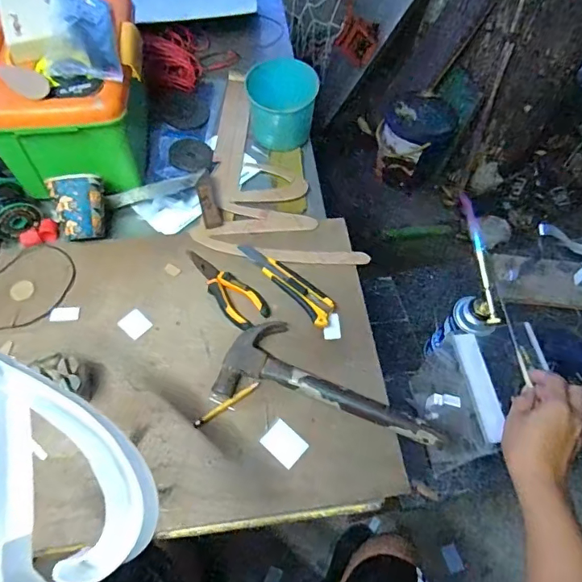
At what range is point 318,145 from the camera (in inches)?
73.07

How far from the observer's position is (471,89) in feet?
4.596

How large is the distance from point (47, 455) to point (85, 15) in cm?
60.6

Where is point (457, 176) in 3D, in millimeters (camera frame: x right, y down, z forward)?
(559, -386, 1557)

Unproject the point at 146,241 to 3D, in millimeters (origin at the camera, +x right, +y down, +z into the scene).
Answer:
(-229, -78, 733)

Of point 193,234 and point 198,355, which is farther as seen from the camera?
point 193,234

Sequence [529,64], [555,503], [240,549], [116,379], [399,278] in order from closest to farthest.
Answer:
[555,503], [116,379], [399,278], [240,549], [529,64]

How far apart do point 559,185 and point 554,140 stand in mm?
159

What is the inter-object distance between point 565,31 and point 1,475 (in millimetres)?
1564

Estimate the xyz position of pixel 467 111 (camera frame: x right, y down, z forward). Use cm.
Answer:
(54.6, -55.3, 143.0)

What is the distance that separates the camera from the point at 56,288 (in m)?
0.672

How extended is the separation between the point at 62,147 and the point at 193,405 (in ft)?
1.355

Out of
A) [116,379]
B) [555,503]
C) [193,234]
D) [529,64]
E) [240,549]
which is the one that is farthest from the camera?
[529,64]

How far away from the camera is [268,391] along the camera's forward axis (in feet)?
1.960

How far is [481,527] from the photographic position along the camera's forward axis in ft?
4.044

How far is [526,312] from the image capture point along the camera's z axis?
0.891 meters

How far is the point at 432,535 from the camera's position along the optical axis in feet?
3.862

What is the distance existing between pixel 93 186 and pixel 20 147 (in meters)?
0.107

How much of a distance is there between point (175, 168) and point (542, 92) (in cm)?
118.6

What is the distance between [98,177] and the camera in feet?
2.277

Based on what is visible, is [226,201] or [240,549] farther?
[240,549]

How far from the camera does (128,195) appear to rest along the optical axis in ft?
2.497

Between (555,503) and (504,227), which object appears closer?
(555,503)
